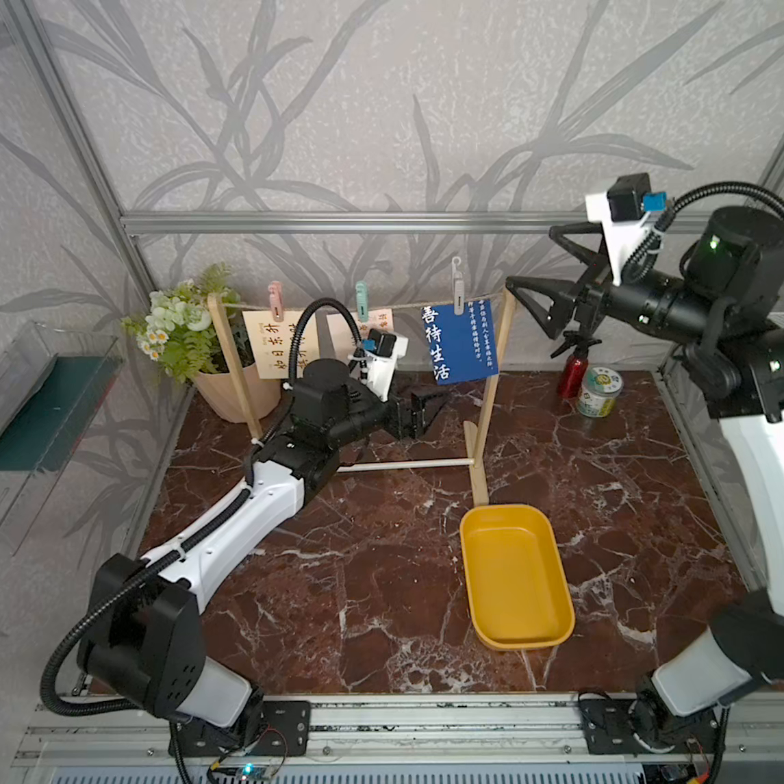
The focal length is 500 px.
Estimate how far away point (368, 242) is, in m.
1.02
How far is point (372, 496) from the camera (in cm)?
100.7
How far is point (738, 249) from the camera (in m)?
0.40
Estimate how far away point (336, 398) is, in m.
0.61
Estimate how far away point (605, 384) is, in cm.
109.1
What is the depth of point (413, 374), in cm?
77.8
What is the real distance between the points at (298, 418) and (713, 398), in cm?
43.8
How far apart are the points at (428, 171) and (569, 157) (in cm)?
25.0
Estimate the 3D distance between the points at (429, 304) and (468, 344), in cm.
9.1
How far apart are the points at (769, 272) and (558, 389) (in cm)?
79.6
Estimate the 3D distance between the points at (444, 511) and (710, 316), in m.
0.63
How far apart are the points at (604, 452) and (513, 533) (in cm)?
30.0
